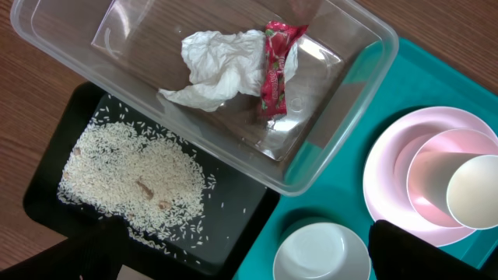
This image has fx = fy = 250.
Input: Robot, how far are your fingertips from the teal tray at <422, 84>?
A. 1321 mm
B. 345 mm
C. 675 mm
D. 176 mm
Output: B
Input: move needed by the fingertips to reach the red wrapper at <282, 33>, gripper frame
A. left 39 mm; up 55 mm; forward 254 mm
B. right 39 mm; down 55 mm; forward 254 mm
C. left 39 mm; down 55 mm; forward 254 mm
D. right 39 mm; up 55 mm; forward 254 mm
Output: D
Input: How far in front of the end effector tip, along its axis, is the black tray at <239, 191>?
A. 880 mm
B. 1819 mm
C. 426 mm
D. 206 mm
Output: D
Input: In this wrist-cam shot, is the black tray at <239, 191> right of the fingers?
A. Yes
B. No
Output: B
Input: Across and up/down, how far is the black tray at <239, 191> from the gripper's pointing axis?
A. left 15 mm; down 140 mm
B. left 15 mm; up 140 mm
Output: A
